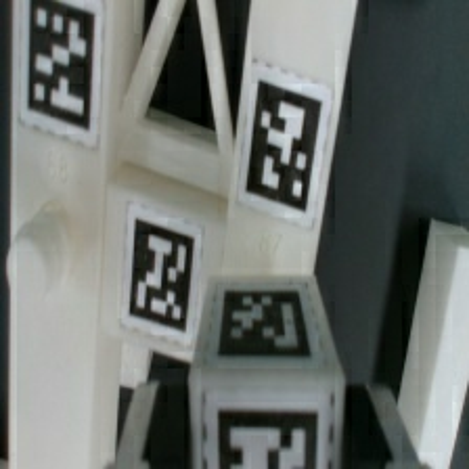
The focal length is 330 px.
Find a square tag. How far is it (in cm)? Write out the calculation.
Position in the image: (285, 135)
Endpoints: (246, 139), (322, 150)
Size in pixels = sqrt((322 - 246)^2 + (150 - 139)^2) = 77 px
Physical size: about 2.4 cm
Depth = focal length * physical size / size in pixels = 330 * 2.4 / 77 = 10.3 cm
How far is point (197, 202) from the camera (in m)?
0.112
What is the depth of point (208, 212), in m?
0.111
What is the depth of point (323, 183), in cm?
10.6
